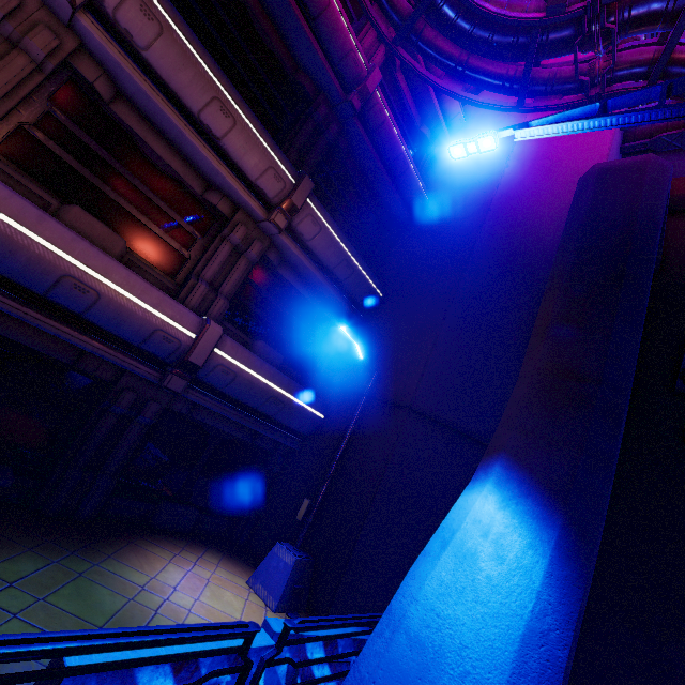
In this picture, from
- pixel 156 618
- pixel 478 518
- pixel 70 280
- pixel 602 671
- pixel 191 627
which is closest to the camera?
pixel 191 627

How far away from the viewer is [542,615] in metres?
3.17

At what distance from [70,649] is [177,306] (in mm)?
6085

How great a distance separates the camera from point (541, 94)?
10.3m

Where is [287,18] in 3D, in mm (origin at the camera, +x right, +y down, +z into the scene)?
(-1421, -8345, 8828)

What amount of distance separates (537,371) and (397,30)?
1117 centimetres

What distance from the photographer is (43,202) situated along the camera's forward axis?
6.20 m

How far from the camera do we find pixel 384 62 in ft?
41.5

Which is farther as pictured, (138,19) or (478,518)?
(138,19)

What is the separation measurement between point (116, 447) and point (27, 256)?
413 cm

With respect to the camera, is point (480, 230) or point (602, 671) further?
point (480, 230)

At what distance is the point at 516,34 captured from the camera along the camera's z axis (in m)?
9.41

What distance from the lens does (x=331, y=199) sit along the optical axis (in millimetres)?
11469

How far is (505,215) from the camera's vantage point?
1151 centimetres

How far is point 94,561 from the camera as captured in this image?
587 centimetres

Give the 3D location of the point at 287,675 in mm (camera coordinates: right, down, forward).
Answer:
(-770, 4658, 4785)

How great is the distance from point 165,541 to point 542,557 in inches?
308

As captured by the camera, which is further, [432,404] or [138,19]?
[432,404]

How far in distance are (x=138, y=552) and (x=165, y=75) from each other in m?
9.41

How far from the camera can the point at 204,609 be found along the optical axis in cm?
604

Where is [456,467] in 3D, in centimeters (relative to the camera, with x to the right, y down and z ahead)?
(297, 325, 893)

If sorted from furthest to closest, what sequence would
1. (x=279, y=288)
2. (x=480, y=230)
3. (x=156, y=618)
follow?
(x=480, y=230) > (x=279, y=288) > (x=156, y=618)

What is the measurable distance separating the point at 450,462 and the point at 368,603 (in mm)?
3760
